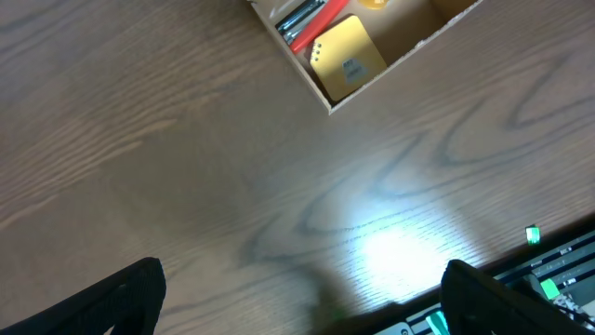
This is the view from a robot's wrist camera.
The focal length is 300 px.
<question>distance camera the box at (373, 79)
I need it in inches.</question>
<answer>14.0 inches</answer>
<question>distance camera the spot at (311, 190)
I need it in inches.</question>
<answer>16.3 inches</answer>
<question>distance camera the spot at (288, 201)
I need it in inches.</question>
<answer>16.5 inches</answer>
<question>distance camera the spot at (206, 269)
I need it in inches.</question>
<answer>17.4 inches</answer>
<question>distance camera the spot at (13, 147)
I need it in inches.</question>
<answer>17.4 inches</answer>
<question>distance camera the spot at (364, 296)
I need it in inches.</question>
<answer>16.7 inches</answer>
